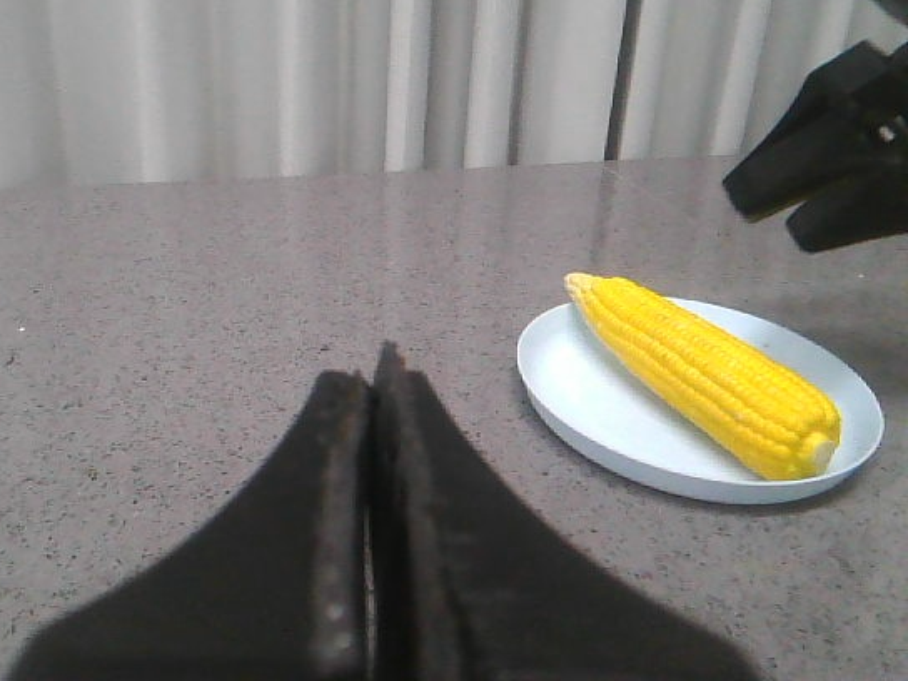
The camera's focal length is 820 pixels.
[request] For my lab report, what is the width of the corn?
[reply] 4.7 centimeters
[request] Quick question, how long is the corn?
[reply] 17.4 centimeters
